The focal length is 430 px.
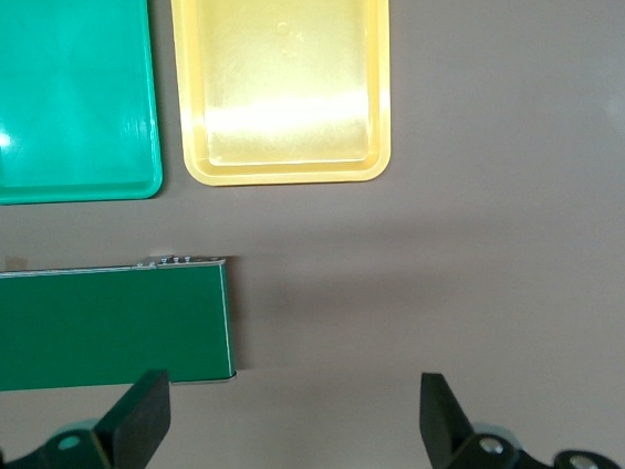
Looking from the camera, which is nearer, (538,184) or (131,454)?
(131,454)

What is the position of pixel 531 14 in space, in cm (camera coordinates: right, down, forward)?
(28.4, -28.5, 53.7)

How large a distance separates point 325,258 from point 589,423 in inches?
18.60

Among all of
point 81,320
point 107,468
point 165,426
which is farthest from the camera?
point 81,320

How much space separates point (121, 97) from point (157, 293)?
261mm

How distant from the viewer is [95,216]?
59.1 centimetres

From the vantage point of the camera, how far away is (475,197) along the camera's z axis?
1.894 feet

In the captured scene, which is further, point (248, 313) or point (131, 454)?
point (248, 313)

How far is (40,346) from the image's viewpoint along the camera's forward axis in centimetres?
54.9

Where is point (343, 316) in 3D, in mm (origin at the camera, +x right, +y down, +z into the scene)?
(44, 117, 608)

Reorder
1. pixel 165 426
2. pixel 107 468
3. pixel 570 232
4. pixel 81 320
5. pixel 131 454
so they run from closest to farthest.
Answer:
pixel 107 468 < pixel 131 454 < pixel 165 426 < pixel 81 320 < pixel 570 232

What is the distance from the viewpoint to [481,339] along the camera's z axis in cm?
61.1

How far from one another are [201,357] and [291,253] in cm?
17.7

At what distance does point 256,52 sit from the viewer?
550mm

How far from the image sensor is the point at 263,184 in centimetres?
57.7

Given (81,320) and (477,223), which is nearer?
(81,320)

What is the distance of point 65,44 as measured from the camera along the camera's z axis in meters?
0.554

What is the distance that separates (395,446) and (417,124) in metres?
0.472

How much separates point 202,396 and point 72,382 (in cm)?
17.3

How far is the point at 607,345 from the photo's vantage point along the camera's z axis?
2.000 ft

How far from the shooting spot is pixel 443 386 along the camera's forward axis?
0.448ft

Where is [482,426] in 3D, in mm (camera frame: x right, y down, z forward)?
(253, 285, 628)

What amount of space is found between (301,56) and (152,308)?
0.372 metres
